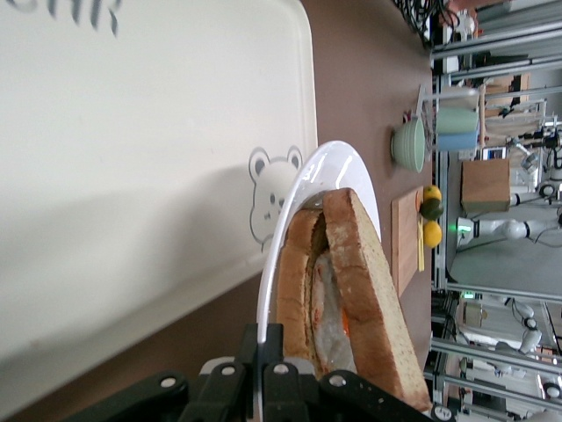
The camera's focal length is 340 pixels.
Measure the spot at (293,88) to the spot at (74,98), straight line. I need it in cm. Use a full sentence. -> The distance separating the spot at (293,88) and the spot at (74,98) is roughly 24.2cm.
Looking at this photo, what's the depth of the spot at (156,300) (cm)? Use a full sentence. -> The z-distance from the camera to the spot at (156,300) is 22.6cm.
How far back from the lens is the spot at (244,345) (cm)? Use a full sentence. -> The depth of the spot at (244,345) is 13.9cm.
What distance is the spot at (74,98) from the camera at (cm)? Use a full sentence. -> The distance from the camera to the spot at (74,98) is 17.8cm.
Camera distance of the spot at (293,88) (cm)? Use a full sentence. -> Looking through the camera, the spot at (293,88) is about 37.3cm away.
